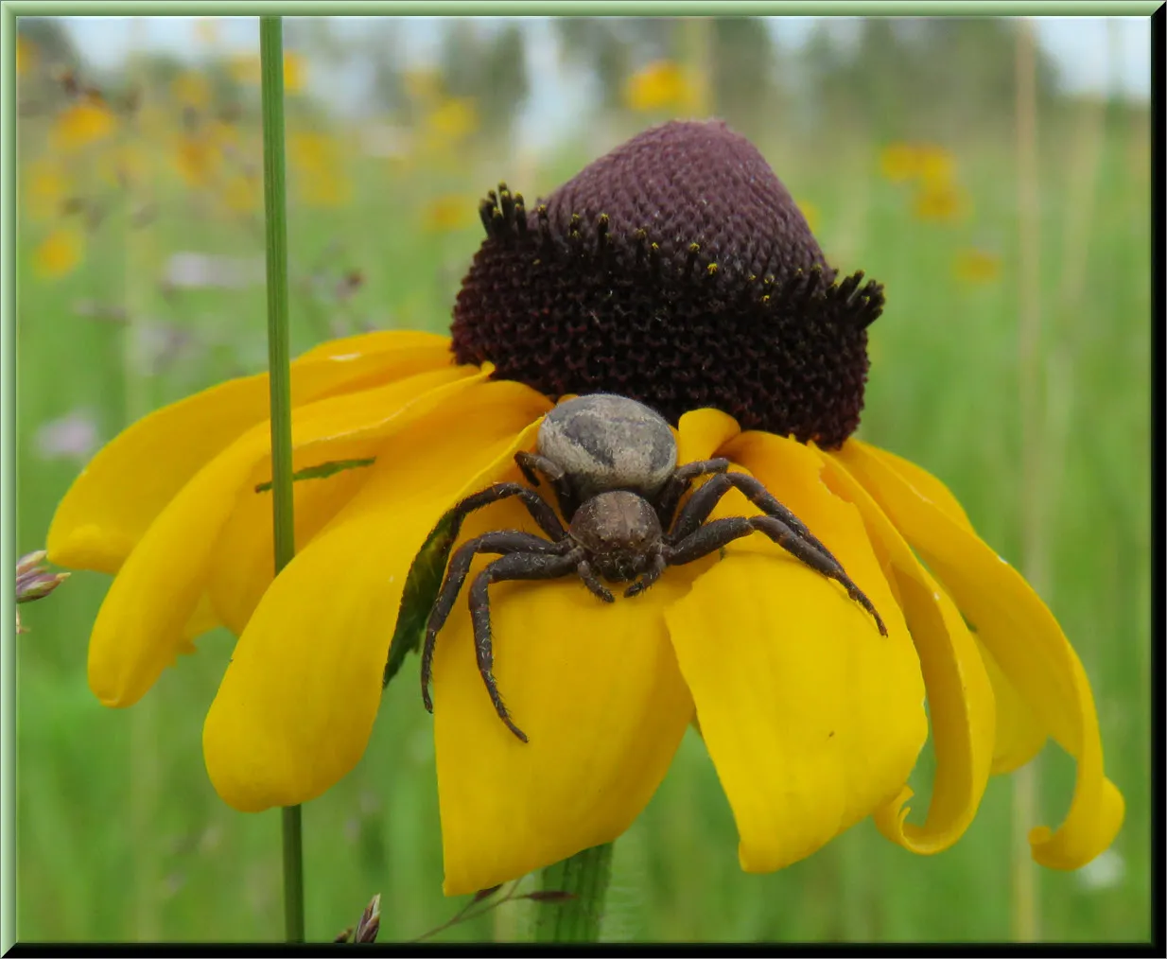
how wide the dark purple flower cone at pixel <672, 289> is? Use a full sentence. The width across the dark purple flower cone at pixel <672, 289> works out to 16 millimeters.
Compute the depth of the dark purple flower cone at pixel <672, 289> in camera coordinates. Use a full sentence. The range from the camera to the dark purple flower cone at pixel <672, 289> is 68 millimeters.
